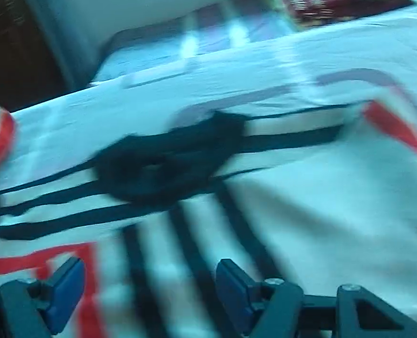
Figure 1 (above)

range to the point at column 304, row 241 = 21.7cm
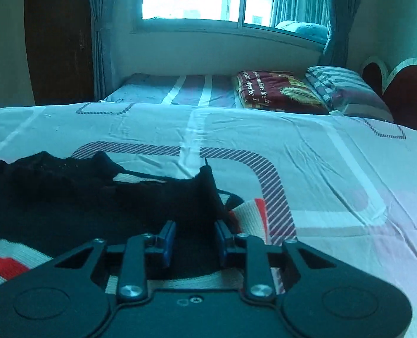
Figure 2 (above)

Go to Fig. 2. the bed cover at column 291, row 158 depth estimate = 27.1cm
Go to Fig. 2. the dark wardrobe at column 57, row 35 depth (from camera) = 135.9cm
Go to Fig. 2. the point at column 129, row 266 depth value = 6.9cm
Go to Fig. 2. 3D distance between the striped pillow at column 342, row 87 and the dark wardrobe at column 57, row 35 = 227.6cm
